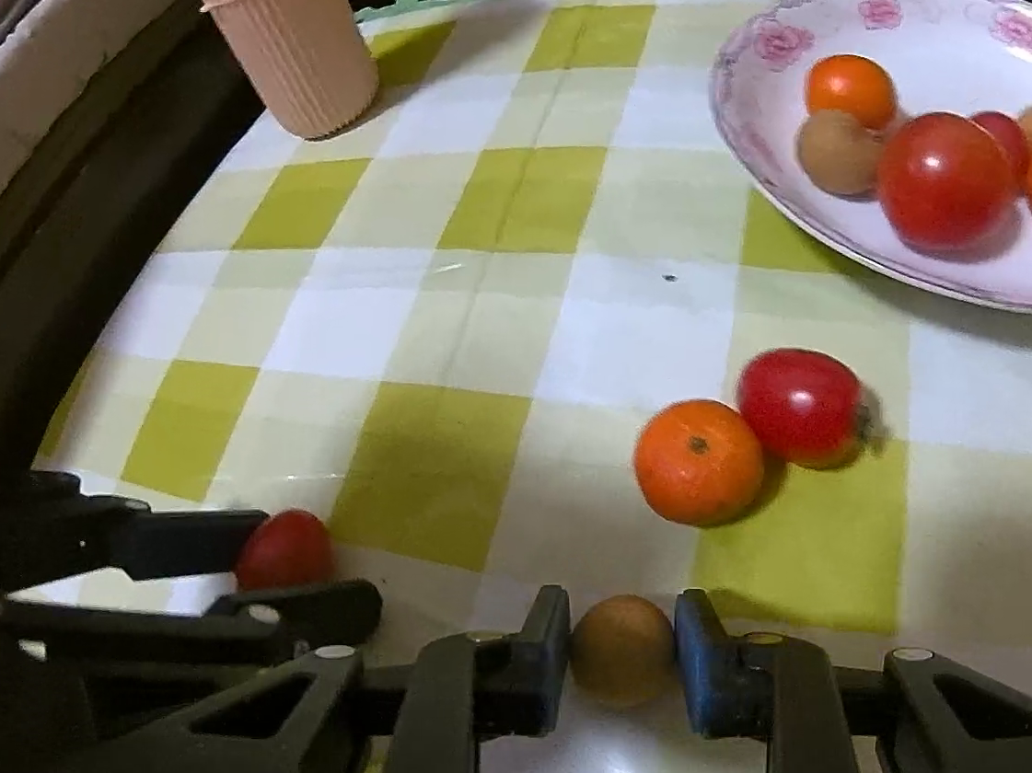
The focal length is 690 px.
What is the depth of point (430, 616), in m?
0.182
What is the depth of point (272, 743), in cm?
6.3
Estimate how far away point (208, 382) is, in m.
0.234
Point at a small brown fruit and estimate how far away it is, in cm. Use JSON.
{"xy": [621, 650], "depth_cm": 13.4}
